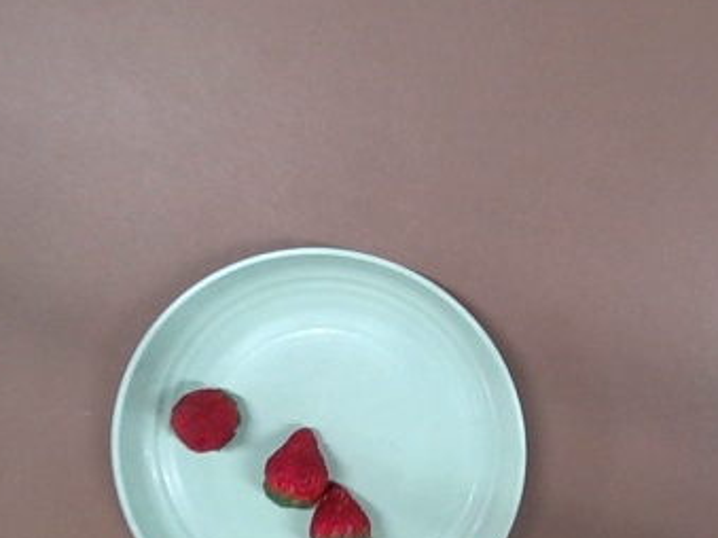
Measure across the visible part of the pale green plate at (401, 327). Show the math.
Physical span ≈ 19.9 cm
Opposite edges: (111, 449), (526, 449)
Apparent span = 526 - 111 = 415 px
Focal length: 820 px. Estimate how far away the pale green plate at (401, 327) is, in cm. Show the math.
Distance from the camera = focal length * physical span / apparent span = 820 * 19.9 / 415 = 39.3 cm
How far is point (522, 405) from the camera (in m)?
0.419
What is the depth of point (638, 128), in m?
0.396
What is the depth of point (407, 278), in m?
0.381
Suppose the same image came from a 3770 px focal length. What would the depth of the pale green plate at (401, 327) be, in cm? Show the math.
Distance from the camera = focal length * physical span / apparent span = 3770 * 19.9 / 415 = 180.8 cm
